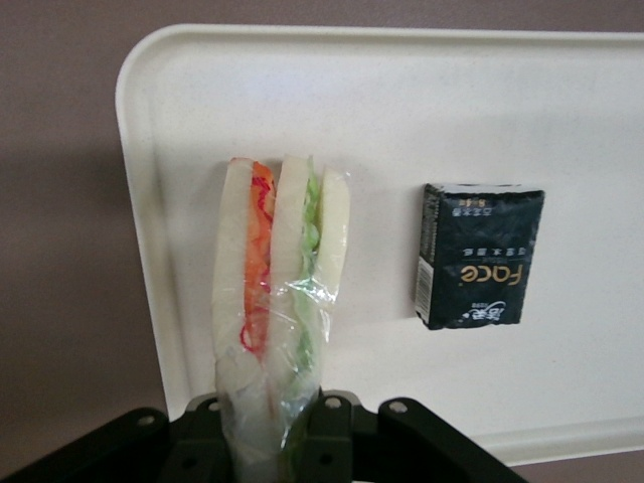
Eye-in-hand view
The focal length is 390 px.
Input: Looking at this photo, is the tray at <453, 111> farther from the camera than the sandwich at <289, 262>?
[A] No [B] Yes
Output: [B] Yes
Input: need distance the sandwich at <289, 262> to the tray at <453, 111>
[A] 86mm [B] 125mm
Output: [B] 125mm
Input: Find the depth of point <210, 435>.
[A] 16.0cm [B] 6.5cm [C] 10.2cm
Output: [C] 10.2cm
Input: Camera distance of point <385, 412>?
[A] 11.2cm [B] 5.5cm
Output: [A] 11.2cm
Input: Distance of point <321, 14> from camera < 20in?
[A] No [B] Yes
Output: [B] Yes
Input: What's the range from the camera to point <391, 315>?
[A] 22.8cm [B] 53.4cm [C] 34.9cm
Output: [A] 22.8cm
